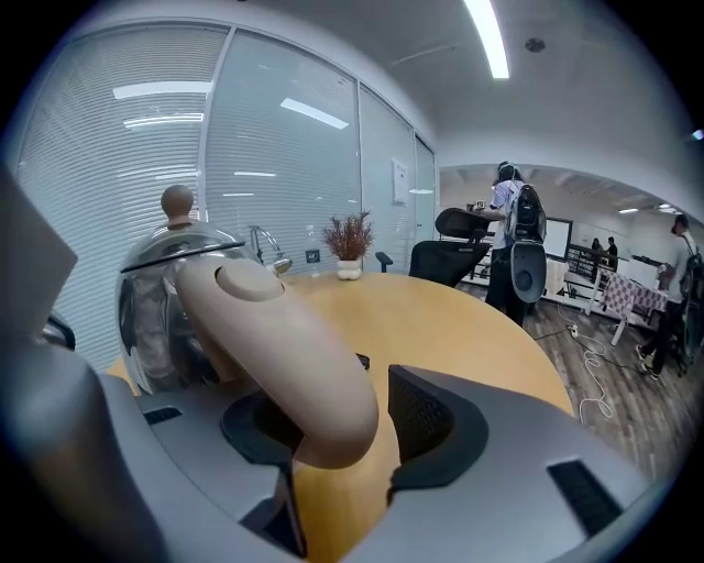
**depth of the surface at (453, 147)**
207.0 centimeters

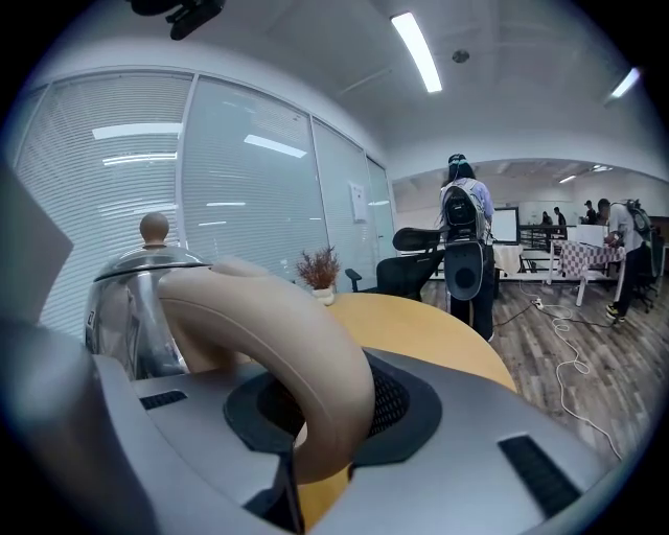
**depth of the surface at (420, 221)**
286.7 centimeters

